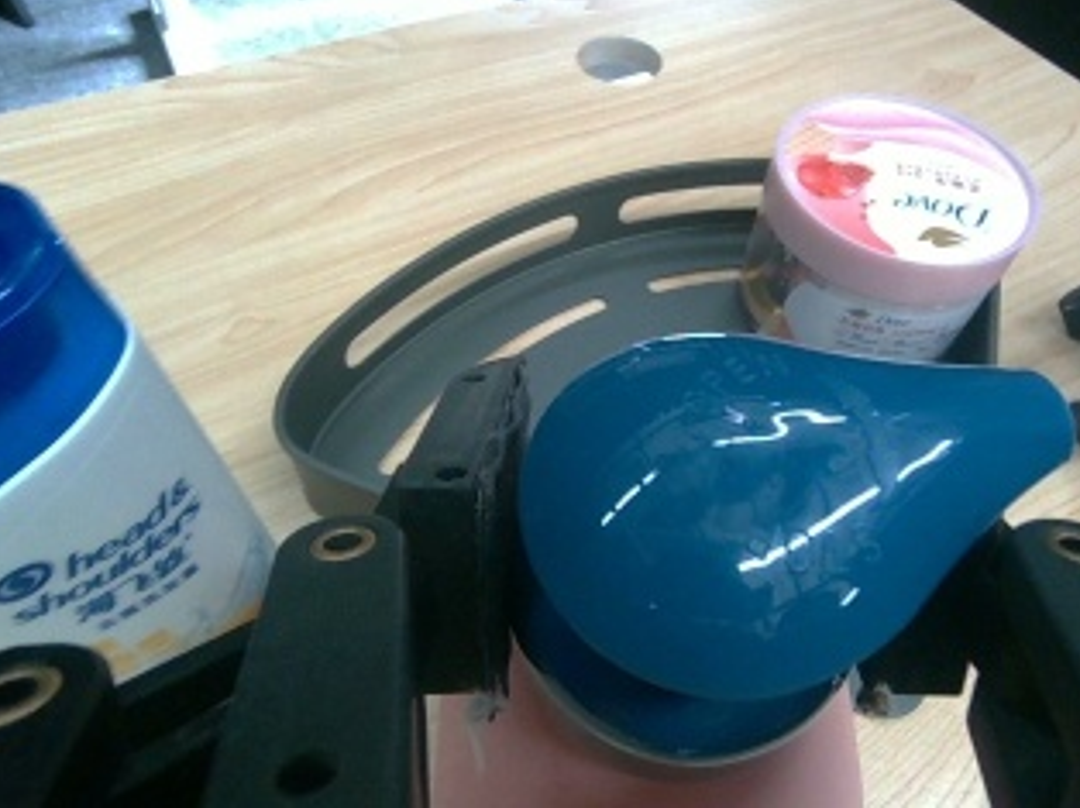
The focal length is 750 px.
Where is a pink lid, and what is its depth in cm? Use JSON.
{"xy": [895, 197], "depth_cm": 26.3}
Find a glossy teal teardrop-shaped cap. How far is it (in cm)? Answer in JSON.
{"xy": [765, 500], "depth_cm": 7.1}
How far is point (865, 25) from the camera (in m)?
0.476
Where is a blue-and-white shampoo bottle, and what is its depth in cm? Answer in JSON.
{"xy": [25, 448], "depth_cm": 10.3}
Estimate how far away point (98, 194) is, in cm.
33.9
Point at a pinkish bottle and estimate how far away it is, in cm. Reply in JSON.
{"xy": [644, 771], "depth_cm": 8.9}
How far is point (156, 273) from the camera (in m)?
0.314
